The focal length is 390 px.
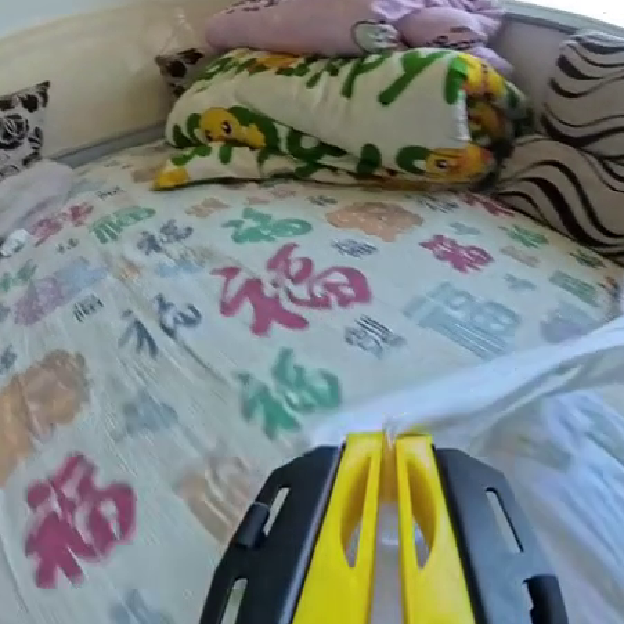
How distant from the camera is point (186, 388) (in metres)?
0.402

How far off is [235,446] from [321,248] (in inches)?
15.27

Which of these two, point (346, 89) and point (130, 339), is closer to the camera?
point (130, 339)

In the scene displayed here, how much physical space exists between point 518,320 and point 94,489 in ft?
1.788

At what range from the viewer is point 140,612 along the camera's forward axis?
221 millimetres

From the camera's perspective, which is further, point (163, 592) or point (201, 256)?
point (201, 256)

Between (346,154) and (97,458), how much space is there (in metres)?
0.824

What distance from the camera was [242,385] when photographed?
1.304 feet

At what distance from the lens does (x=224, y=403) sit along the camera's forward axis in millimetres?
381

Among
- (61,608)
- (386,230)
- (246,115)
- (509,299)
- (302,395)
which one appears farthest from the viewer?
(246,115)

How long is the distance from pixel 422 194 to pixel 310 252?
16.58 inches

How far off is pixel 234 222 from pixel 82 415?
17.98 inches

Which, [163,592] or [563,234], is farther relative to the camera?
[563,234]

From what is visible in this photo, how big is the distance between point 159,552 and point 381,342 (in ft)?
1.039

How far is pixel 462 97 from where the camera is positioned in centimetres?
71.3

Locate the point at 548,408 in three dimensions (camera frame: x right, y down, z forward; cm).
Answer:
(25.4, 9.4, 35.8)

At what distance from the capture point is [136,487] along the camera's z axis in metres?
0.311

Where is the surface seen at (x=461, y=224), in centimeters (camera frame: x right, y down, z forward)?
(29.6, -19.1, 76.8)

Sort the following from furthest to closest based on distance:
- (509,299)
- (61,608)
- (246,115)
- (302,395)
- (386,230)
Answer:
(246,115) → (386,230) → (509,299) → (302,395) → (61,608)

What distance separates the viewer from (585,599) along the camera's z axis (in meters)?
0.192

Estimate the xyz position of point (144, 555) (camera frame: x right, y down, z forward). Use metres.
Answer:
(-0.145, 0.182, 0.259)

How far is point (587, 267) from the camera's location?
67.4cm

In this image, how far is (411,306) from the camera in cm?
51.0
